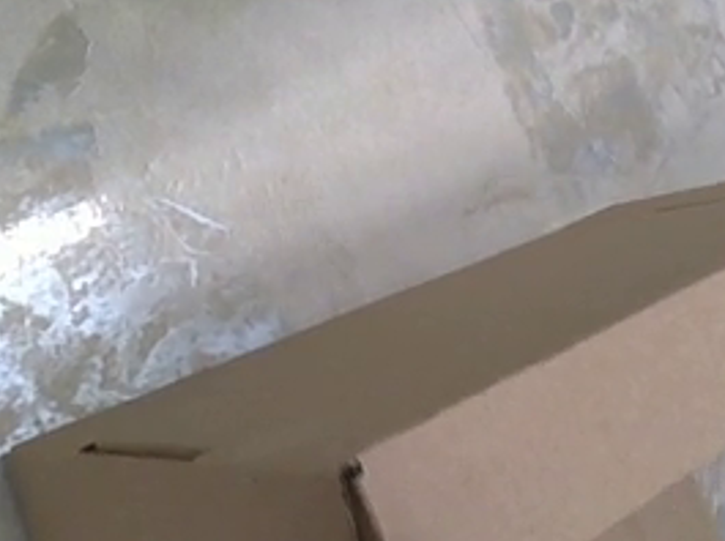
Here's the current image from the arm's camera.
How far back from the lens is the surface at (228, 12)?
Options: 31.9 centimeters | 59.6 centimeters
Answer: 31.9 centimeters
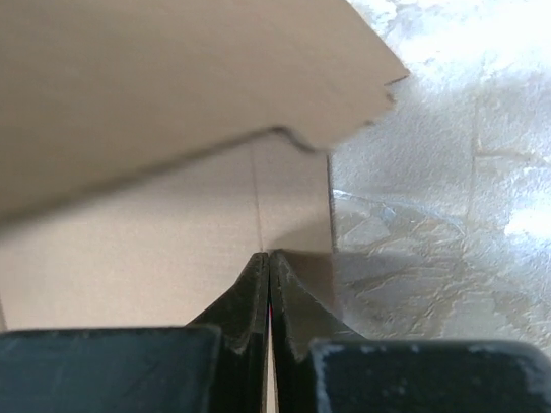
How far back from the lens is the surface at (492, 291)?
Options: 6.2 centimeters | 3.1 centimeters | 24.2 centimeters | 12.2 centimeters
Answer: 12.2 centimeters
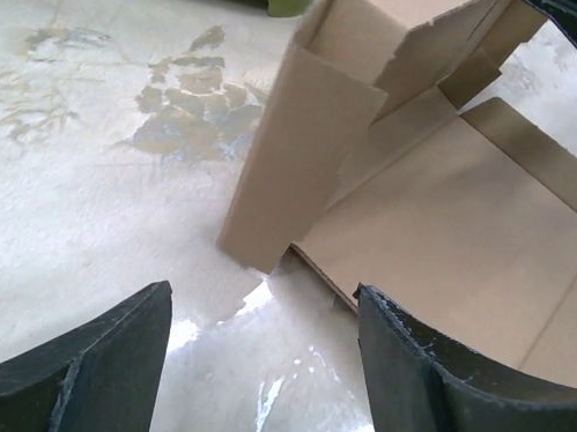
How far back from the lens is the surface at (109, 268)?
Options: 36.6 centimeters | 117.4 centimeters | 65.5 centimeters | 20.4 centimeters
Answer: 20.4 centimeters
